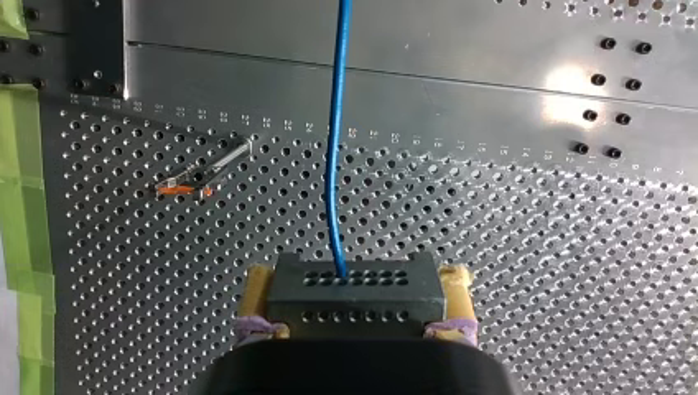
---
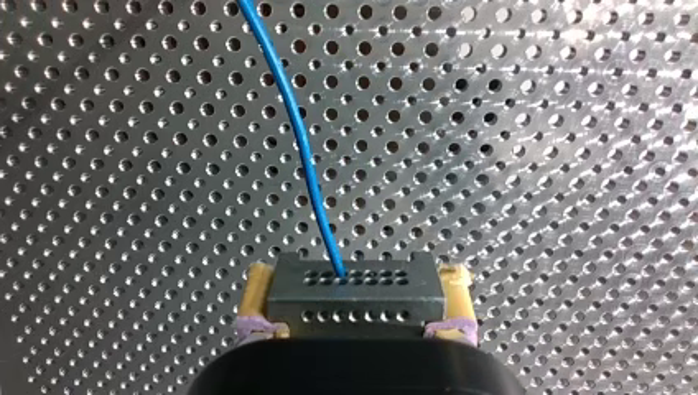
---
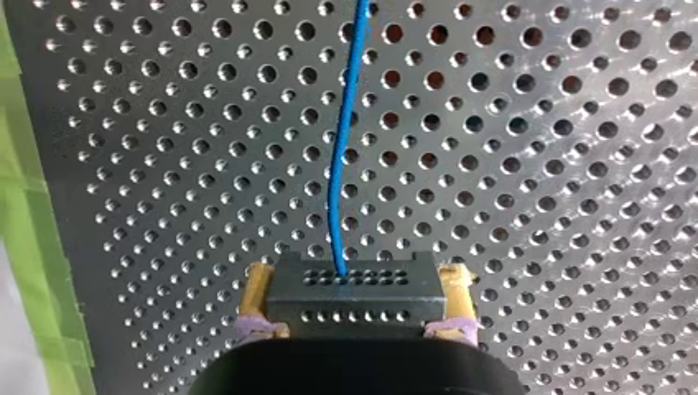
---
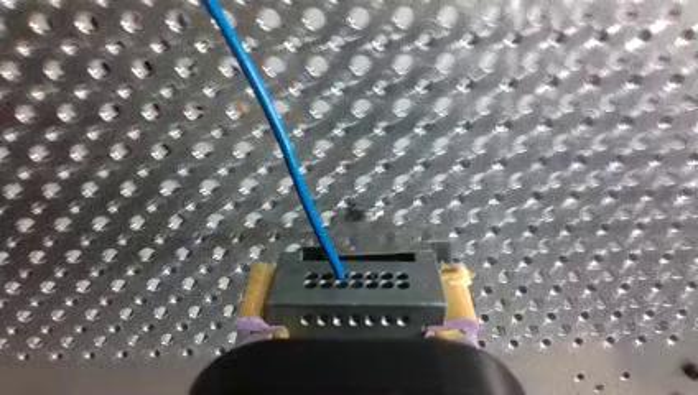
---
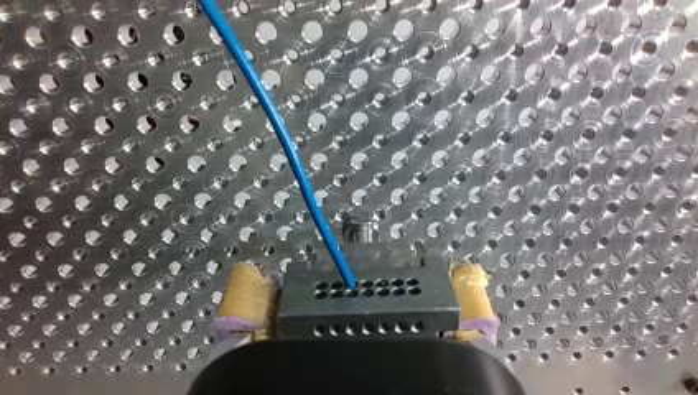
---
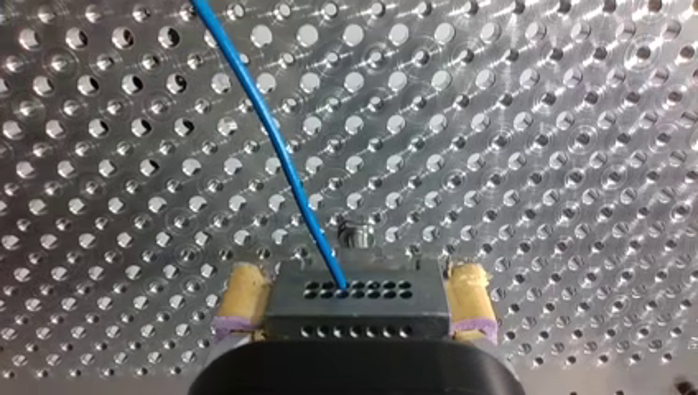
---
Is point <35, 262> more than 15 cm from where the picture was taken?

Yes.

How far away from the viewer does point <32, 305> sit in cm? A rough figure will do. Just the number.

27

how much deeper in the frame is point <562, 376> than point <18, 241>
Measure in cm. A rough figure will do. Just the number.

5

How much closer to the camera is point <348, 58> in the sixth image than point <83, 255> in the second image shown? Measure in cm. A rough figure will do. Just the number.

15

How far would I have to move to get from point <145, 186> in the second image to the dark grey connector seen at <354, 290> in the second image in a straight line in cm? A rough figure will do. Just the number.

28

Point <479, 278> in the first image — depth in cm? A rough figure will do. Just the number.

50

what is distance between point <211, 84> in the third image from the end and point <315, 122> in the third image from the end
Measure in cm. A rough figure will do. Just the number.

5

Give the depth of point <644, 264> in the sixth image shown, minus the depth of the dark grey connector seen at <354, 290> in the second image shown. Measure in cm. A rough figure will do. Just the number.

16

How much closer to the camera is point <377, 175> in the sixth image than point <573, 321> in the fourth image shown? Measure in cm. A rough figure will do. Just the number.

5

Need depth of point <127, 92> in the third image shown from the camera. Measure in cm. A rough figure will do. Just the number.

25

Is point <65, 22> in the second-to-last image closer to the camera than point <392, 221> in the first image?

Yes.

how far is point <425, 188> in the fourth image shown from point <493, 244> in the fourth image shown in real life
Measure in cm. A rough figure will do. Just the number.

5

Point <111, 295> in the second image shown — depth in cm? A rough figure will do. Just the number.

37

